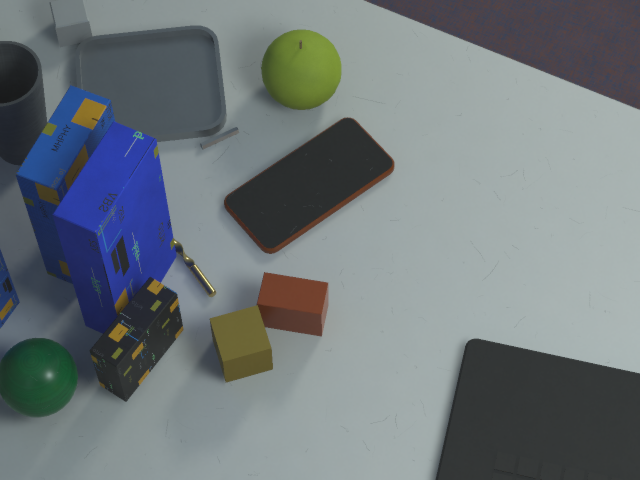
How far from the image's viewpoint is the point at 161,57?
1.56 m

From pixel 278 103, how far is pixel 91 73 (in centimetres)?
18.2

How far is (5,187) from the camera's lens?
1498 mm

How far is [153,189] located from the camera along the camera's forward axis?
1.33 metres

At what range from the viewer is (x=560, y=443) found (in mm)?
1358

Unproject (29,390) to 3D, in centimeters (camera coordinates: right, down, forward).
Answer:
(-23.7, 12.3, 133.5)

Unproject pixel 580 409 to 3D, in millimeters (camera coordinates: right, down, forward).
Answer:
(219, 142, 1373)

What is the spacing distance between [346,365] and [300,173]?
194 mm

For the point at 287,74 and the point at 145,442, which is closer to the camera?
the point at 145,442

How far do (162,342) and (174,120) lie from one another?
0.789ft

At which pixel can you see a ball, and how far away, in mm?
(37, 377), 1335 mm

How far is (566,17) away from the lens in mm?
2603

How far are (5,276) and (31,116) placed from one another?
0.495 feet

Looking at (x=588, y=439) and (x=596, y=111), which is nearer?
(x=588, y=439)

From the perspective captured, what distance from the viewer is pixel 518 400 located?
1377 millimetres

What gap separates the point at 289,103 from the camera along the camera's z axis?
150.3cm

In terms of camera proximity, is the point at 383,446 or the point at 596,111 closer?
the point at 383,446

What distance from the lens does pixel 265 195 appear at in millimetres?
1482

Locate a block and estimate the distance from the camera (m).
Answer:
(70, 21), 1.550 m
